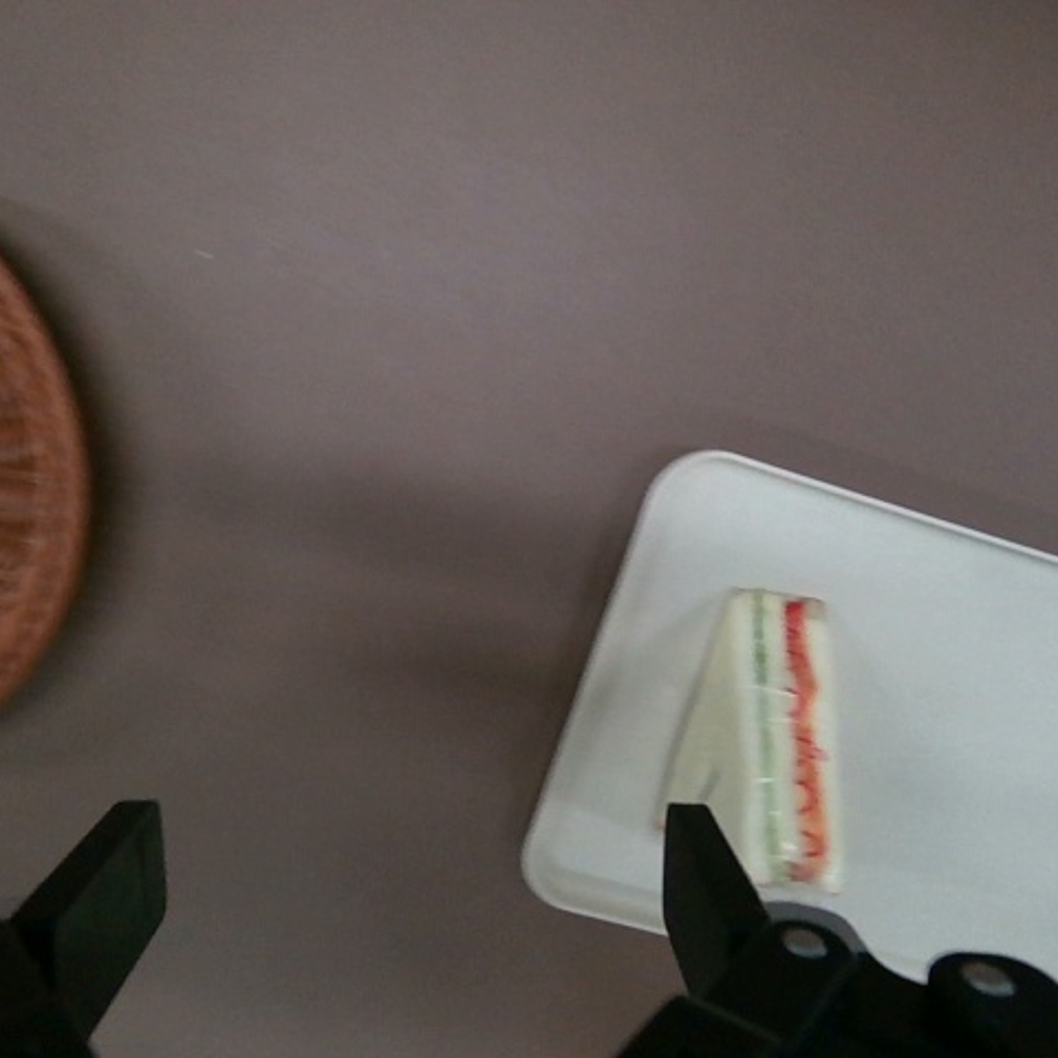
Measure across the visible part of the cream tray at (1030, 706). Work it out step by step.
Real size ≈ 22.7 cm
Opposite edges: (844, 915), (966, 529)
Size in the image = √((966 - 844)² + (915 - 529)²) = 405 px
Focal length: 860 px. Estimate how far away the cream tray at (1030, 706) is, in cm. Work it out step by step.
Depth = focal length · real size / size in the image = 860 · 22.7 / 405 = 48.2 cm
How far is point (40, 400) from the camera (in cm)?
36.4
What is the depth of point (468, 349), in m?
0.41
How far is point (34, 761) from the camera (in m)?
0.46
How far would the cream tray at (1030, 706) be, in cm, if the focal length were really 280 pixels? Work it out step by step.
Depth = focal length · real size / size in the image = 280 · 22.7 / 405 = 15.7 cm
